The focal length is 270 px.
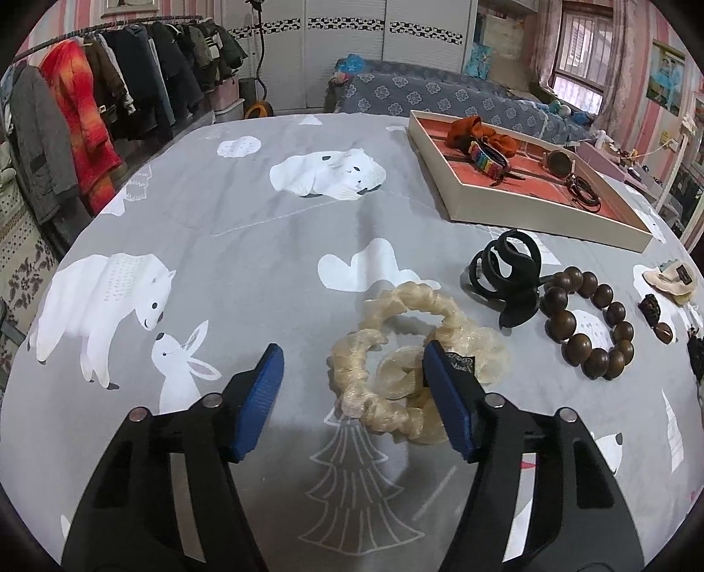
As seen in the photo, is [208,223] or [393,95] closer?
[208,223]

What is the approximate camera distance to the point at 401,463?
96mm

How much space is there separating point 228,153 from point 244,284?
21.9cm

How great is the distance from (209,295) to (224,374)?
0.054m

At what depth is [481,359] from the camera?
121mm

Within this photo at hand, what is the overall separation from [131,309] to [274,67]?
355.5 centimetres

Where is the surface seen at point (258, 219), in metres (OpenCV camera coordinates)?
(-0.073, -0.048, 0.199)

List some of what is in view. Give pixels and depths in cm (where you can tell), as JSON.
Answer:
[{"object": "cream scrunchie", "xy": [350, 379]}, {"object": "clothes rack", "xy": [110, 88]}, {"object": "orange scrunchie", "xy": [479, 130], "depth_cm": 29.2}, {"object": "wooden bead bracelet", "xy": [589, 321]}, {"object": "white tray", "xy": [518, 211], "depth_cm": 19.5}]

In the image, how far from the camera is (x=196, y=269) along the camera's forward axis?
16.3cm

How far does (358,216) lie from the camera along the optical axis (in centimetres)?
20.5

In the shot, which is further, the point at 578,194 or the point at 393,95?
the point at 393,95

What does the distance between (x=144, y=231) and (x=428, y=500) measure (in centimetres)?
27.4

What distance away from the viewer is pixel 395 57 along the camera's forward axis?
2415 millimetres

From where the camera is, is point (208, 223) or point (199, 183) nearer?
point (208, 223)

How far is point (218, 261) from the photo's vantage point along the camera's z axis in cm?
16.8

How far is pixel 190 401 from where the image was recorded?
0.352 ft

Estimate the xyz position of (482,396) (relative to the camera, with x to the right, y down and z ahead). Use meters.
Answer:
(0.042, 0.037, 0.074)

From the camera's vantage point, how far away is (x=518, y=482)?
0.040 meters
